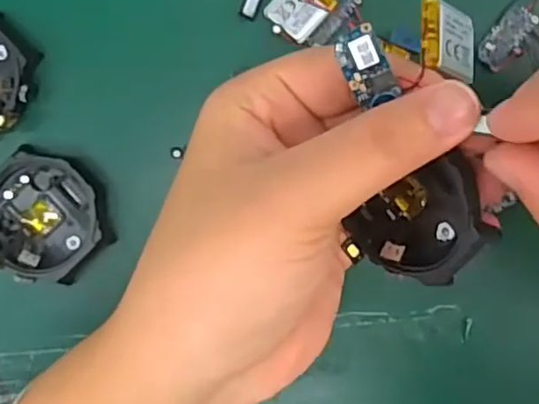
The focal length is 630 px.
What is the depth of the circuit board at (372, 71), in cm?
16.8
